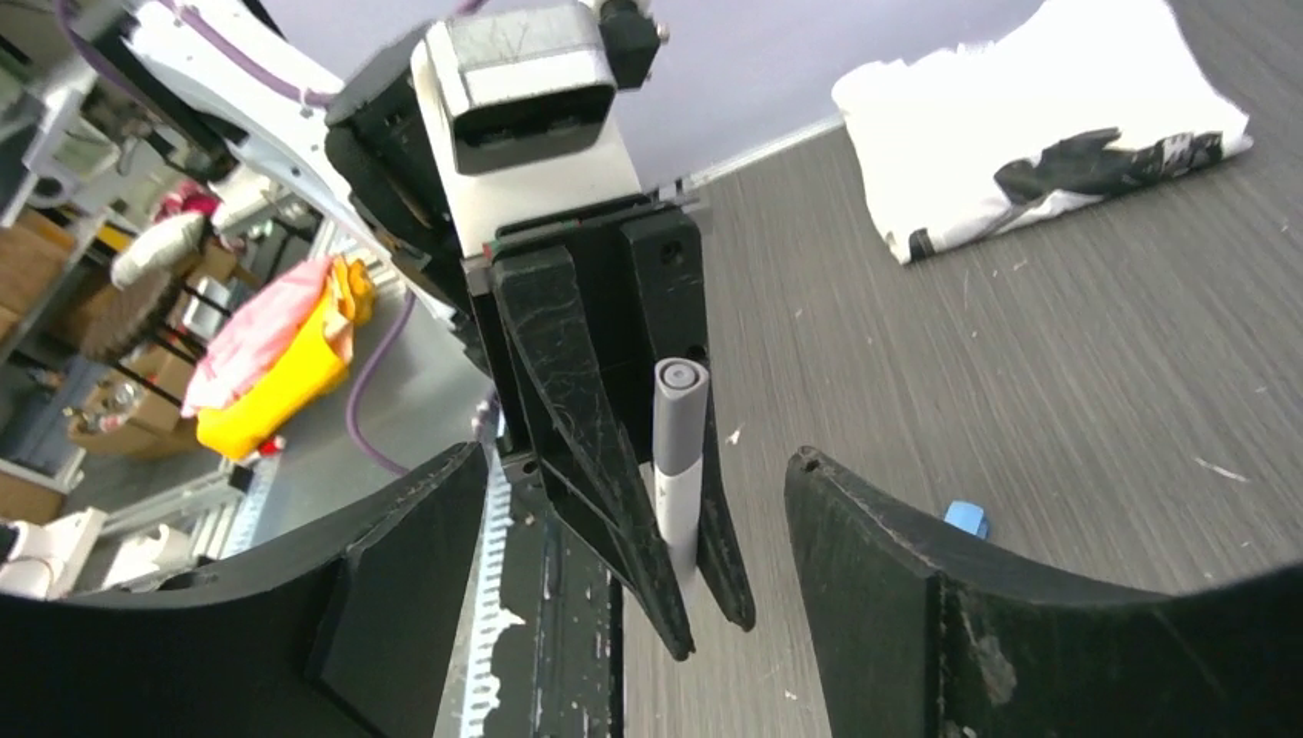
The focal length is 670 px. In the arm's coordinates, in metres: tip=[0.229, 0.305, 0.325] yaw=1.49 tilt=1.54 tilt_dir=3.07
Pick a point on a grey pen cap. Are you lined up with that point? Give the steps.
Grey pen cap: at (681, 375)
Going straight down, the gripper lands at: (688, 523)
Gap right in the image: about 0.015 m
Gap up in the image: about 0.014 m
Image right, in the arm's axes = (cos(yaw), sin(yaw)) = (cos(1.49), sin(1.49)) = (0.081, 0.997)
Image up, in the arm's axes = (-sin(yaw), cos(yaw)) = (-0.997, 0.081)
Move = gap right * image right + gap up * image up = 0.015 * (0.081, 0.997) + 0.014 * (-0.997, 0.081) = (-0.013, 0.016) m
Goal = tip + move = (0.229, 0.305) + (-0.013, 0.016) = (0.216, 0.321) m
Length of the move = sqrt((-0.013)^2 + 0.016^2) = 0.021 m
Lined up (within 0.02 m)? 0.021 >= 0.02, so no
